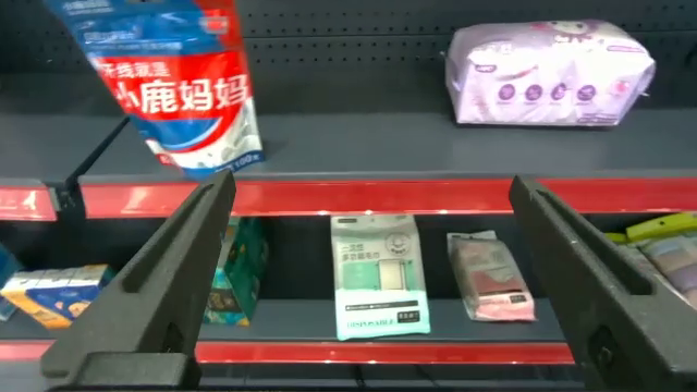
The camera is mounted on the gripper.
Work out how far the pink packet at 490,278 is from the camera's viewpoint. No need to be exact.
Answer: 74 centimeters
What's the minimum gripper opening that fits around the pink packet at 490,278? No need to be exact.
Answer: 13 centimeters
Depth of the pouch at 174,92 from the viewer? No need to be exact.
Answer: 35 centimeters
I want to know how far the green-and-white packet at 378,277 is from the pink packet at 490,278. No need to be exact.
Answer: 24 centimeters
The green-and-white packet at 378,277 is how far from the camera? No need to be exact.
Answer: 72 centimeters
